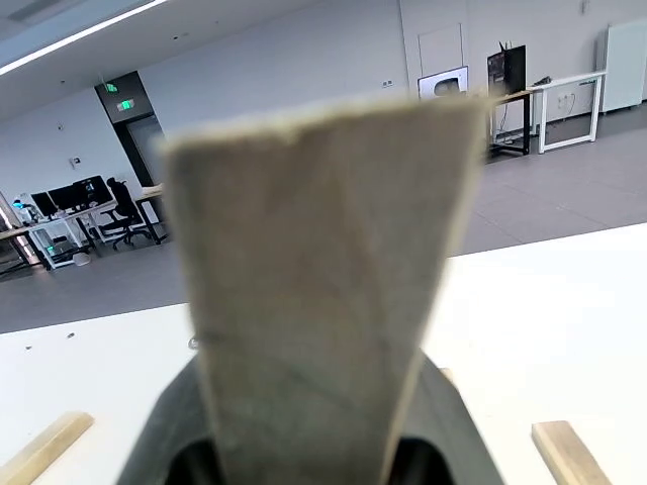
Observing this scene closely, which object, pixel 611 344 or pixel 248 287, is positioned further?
pixel 611 344

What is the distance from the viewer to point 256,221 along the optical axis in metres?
0.042

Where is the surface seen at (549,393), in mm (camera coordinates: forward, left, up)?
(223, -167, -94)

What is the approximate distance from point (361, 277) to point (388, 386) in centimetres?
2.2

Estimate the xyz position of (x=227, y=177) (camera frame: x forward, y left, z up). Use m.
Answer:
(0.040, 0.012, 0.011)

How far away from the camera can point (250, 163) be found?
0.129 feet

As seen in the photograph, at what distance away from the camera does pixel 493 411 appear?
222 millimetres

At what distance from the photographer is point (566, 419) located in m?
0.204

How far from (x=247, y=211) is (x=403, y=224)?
2.2cm

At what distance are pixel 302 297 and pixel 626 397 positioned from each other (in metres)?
0.275

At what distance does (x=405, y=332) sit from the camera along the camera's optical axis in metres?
0.051

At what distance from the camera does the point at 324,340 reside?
0.049 metres

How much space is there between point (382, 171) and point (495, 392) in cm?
25.6

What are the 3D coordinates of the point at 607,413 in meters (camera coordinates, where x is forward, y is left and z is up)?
(0.199, -0.188, -0.098)

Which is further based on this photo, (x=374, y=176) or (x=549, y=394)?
(x=549, y=394)

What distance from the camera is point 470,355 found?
0.270m

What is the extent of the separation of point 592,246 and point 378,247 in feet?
1.445

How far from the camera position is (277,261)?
4.4 centimetres

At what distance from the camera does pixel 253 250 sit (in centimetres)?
4.4

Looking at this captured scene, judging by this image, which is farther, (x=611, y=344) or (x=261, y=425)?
(x=611, y=344)
